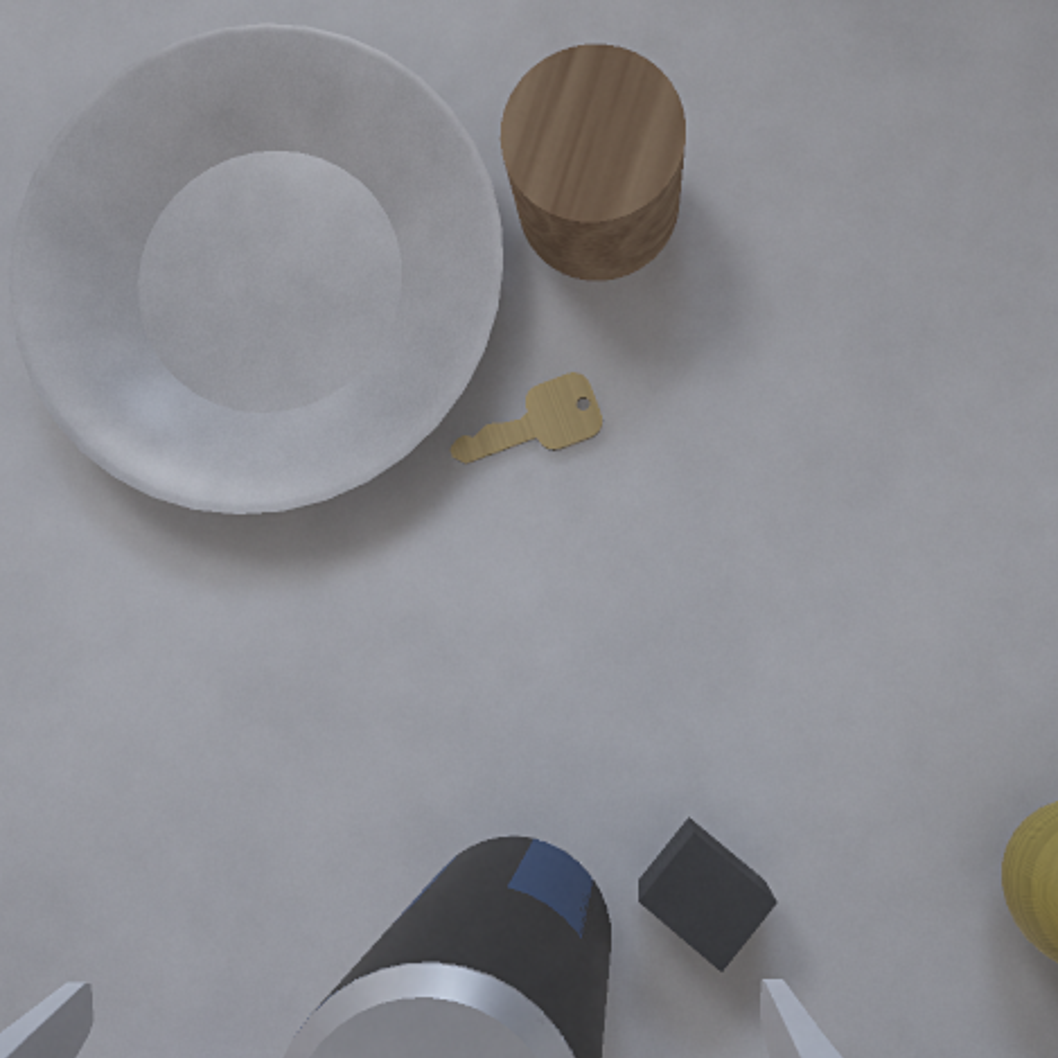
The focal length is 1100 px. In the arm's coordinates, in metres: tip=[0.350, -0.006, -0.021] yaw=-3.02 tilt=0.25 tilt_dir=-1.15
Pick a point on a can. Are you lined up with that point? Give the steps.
Can: pixel (474, 980)
Where the gripper would land: (446, 968)
Offset right in the picture ≈ 0.005 m
Offset up in the picture ≈ -0.002 m
Picture right, in the arm's axes = (cos(yaw), sin(yaw)) = (cos(-3.02), sin(-3.02)) = (-0.993, -0.121)
Picture up, in the arm's axes = (-sin(yaw), cos(yaw)) = (0.121, -0.993)
Move = offset right × picture right + offset up × picture up = 0.005 × (-0.993, -0.121) + (-0.002) × (0.121, -0.993) = (-0.005, 0.001) m
Goal = tip + move = (0.350, -0.006) + (-0.005, 0.001) = (0.345, -0.005) m
Distance to move = √((-0.005)² + 0.001²) = 0.005 m
Lined up (within 0.02 m)? 0.005 < 0.02, so yes
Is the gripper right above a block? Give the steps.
Block: pixel (704, 894)
Where the gripper would land: (446, 968)
Offset right in the picture ≈ 0.048 m
Offset up in the picture ≈ -0.010 m, ignoring height (the point only appears above the landing spot because of the viewpoint)
Picture right, in the arm's axes = (cos(yaw), sin(yaw)) = (cos(-3.02), sin(-3.02)) = (-0.993, -0.121)
Picture up, in the arm's axes = (-sin(yaw), cos(yaw)) = (0.121, -0.993)
Move = offset right × picture right + offset up × picture up = 0.048 × (-0.993, -0.121) + (-0.010) × (0.121, -0.993) = (-0.049, 0.004) m
Goal = tip + move = (0.350, -0.006) + (-0.049, 0.004) = (0.301, -0.002) m
Distance to move = √((-0.049)² + 0.004²) = 0.049 m
Lined up (within 0.02 m)? 0.049 ≥ 0.02, so no
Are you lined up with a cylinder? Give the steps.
Cylinder: pixel (594, 159)
Where the gripper would land: (446, 968)
Offset right in the picture ≈ 0.022 m
Offset up in the picture ≈ 0.176 m
Picture right, in the arm's axes = (cos(yaw), sin(yaw)) = (cos(-3.02), sin(-3.02)) = (-0.993, -0.121)
Picture up, in the arm's axes = (-sin(yaw), cos(yaw)) = (0.121, -0.993)
Move = offset right × picture right + offset up × picture up = 0.022 × (-0.993, -0.121) + 0.176 × (0.121, -0.993) = (-0.001, -0.177) m
Goal = tip + move = (0.350, -0.006) + (-0.001, -0.177) = (0.349, -0.183) m
Distance to move = √((-0.001)² + (-0.177)²) = 0.177 m
Lined up (within 0.02 m)? 0.177 ≥ 0.02, so no
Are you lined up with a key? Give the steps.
Key: pixel (540, 420)
Where the gripper would land: (446, 968)
Offset right in the picture ≈ 0.005 m
Offset up in the picture ≈ 0.117 m
Picture right, in the arm's axes = (cos(yaw), sin(yaw)) = (cos(-3.02), sin(-3.02)) = (-0.993, -0.121)
Picture up, in the arm's axes = (-sin(yaw), cos(yaw)) = (0.121, -0.993)
Move = offset right × picture right + offset up × picture up = 0.005 × (-0.993, -0.121) + 0.117 × (0.121, -0.993) = (0.009, -0.117) m
Goal = tip + move = (0.350, -0.006) + (0.009, -0.117) = (0.359, -0.123) m
Distance to move = √(0.009² + (-0.117)²) = 0.117 m
Lined up (within 0.02 m)? 0.117 ≥ 0.02, so no
